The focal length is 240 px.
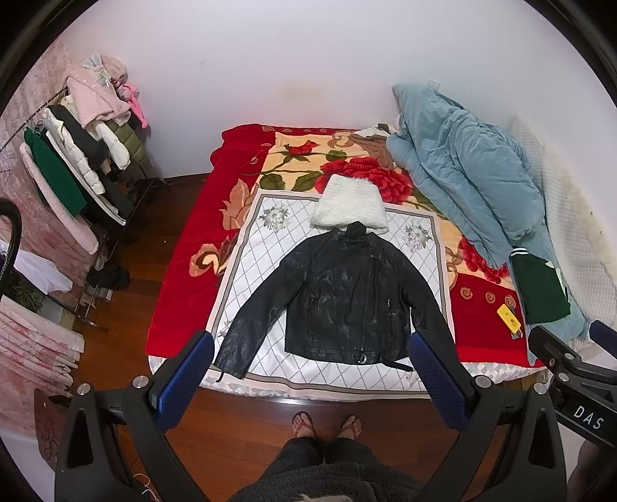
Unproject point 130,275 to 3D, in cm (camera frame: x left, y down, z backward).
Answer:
(128.9, 10.1, -133.2)

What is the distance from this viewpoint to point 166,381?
0.228 ft

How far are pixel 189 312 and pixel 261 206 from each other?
21.63 inches

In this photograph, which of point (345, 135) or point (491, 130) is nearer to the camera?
point (491, 130)

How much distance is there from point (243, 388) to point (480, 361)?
838 mm

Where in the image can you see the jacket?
(347, 297)

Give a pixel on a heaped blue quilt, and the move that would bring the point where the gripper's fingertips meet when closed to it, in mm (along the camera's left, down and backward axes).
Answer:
[463, 174], offset (-725, -449, -762)

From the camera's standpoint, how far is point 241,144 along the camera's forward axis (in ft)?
4.14

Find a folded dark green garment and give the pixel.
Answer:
(540, 290)

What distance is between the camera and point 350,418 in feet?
3.07

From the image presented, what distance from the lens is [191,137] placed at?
1.45 metres

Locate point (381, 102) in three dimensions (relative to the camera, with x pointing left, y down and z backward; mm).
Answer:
(-444, -992, -1174)

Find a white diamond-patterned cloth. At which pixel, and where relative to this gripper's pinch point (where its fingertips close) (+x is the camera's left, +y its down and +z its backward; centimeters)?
(266, 247), offset (17.0, -9.0, -77.6)

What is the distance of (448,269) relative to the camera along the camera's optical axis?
2.767ft

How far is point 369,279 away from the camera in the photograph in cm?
81.4

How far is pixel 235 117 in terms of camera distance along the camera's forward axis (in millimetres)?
1334

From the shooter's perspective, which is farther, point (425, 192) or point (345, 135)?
point (345, 135)

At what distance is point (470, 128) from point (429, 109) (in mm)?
241

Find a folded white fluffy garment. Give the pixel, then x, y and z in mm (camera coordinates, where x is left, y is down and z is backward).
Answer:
(349, 205), at (-156, -226, -917)

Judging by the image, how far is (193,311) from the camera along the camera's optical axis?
755 mm

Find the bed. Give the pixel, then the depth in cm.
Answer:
(185, 270), 83.3 cm

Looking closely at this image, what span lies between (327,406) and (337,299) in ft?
1.98

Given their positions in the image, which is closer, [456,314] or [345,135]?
[456,314]
